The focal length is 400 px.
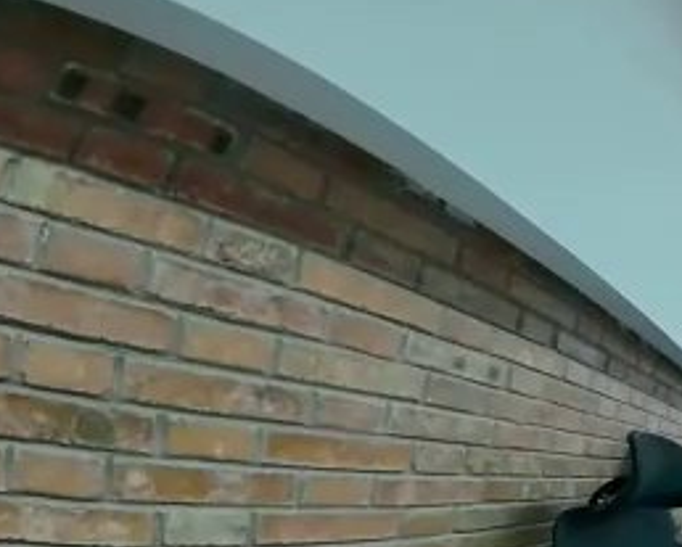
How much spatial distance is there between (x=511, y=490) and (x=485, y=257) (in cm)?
48.0

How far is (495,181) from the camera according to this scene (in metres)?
0.54

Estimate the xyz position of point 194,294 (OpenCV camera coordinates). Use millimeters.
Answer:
(-174, 19, 522)

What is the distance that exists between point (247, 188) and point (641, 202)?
0.73 m

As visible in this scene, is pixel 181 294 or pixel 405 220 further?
pixel 405 220

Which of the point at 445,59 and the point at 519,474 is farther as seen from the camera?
the point at 519,474

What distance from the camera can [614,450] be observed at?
85.2 centimetres

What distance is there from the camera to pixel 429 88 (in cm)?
50.1

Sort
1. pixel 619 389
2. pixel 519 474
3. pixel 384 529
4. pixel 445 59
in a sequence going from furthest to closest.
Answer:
pixel 619 389 > pixel 519 474 > pixel 384 529 > pixel 445 59

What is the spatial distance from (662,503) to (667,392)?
686 mm

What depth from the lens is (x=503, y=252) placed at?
2.358 ft

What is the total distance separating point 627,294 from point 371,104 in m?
0.60

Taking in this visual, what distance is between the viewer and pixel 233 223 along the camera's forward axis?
21.57 inches

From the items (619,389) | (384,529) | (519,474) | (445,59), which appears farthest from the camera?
(619,389)

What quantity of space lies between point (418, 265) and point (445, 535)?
0.48 m

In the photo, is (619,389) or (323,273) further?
(619,389)

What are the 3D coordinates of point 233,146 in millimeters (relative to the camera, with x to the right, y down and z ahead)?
(-135, -156, 554)

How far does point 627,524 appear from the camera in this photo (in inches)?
22.12

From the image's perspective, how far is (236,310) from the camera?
53.8cm

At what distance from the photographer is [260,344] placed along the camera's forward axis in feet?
1.78

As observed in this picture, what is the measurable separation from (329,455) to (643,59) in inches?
40.52

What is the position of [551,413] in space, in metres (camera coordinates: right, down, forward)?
(0.440, 0.291, 0.748)

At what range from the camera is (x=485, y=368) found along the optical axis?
68.3 cm
